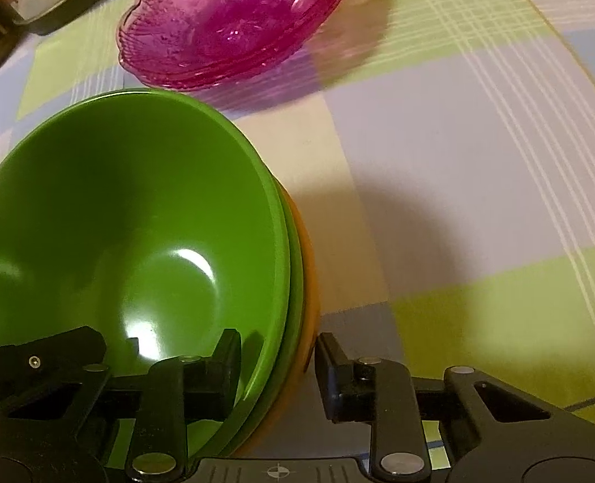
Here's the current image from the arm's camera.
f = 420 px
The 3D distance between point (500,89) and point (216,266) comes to 20 cm.
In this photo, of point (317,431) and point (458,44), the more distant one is point (458,44).
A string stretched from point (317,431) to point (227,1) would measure 33 cm.
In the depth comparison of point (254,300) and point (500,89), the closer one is point (254,300).
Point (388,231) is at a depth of 23 cm.
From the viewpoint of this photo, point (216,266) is 18 cm away.
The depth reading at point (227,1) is 32 cm.
